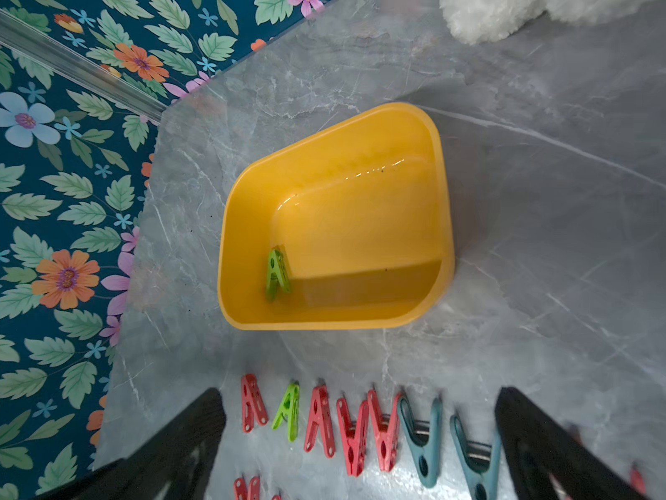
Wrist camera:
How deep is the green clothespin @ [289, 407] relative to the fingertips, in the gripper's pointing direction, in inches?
5.0in or so.
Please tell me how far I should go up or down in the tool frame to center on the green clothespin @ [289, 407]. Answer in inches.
Move 7.3in down.
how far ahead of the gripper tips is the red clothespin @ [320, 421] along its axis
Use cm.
That'd be 10.5cm.
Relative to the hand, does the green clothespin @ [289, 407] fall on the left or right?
Easy: left.
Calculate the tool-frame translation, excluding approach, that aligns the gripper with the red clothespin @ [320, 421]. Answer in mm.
It's 32mm left and 172mm down.
